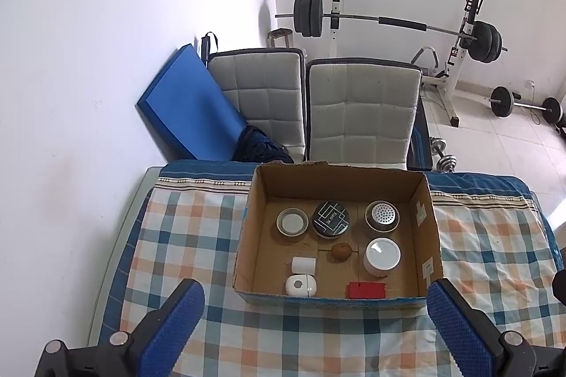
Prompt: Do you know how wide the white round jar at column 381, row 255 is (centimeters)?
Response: Roughly 7.4 centimeters.

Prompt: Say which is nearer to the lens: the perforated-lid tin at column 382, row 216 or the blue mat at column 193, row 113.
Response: The perforated-lid tin.

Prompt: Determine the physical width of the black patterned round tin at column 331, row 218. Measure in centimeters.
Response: Roughly 7.8 centimeters.

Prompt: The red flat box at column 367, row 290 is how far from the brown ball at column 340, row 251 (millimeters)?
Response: Roughly 91 millimeters.

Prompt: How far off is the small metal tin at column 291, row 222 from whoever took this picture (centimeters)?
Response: Roughly 53.9 centimeters.

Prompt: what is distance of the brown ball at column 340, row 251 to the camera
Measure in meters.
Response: Roughly 0.515 meters.

